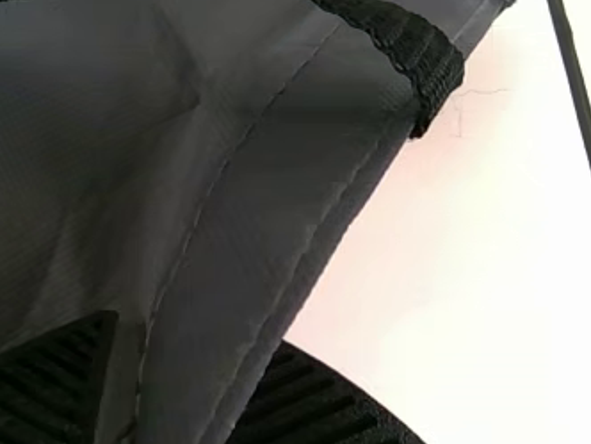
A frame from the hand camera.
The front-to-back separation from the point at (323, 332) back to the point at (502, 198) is 93 mm.
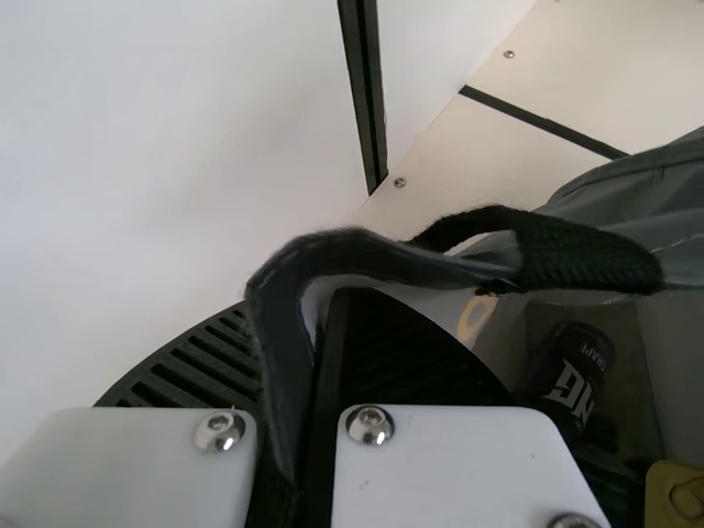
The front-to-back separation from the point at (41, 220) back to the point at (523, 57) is 362 mm.
